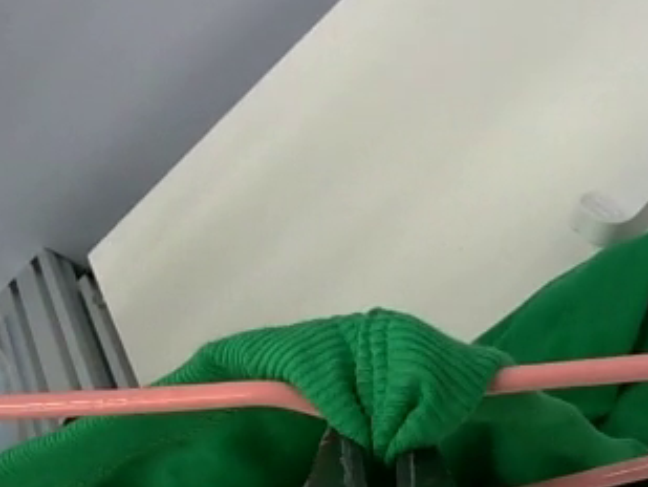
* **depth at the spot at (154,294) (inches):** 25.1
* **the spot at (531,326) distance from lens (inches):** 15.7
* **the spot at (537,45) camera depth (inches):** 20.8
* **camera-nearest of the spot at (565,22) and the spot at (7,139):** spot at (565,22)
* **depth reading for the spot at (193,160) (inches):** 27.0
